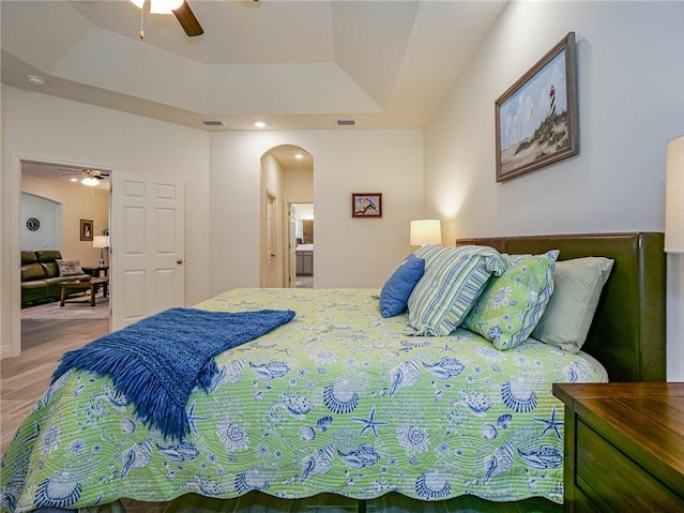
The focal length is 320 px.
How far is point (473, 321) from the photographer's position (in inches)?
55.1

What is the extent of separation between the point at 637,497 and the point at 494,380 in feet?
1.48

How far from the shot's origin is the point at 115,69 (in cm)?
332

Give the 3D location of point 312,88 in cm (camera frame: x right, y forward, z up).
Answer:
(-35, 365, 194)

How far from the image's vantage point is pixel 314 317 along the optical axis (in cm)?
180

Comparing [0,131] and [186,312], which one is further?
[0,131]

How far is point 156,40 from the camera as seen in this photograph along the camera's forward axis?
3.23 m

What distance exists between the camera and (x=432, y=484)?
1078 mm

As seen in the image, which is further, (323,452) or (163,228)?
(163,228)

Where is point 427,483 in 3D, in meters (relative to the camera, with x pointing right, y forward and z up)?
(0.29, 1.08, -0.77)

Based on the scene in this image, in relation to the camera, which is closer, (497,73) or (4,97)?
(497,73)

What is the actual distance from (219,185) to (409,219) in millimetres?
2697

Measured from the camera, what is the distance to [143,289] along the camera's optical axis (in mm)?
4055

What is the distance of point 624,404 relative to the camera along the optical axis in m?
0.81

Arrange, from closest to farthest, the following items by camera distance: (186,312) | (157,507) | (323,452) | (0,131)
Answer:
(323,452) < (157,507) < (186,312) < (0,131)

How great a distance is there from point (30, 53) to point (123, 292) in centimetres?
252

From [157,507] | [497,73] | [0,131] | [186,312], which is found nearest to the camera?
[157,507]

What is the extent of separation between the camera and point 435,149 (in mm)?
3842

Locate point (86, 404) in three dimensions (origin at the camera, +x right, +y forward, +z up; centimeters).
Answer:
(-81, 101, -47)

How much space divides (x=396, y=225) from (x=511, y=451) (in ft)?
11.6

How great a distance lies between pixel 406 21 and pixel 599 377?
2.60m

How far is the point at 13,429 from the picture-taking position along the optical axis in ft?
6.40

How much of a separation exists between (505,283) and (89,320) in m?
5.88
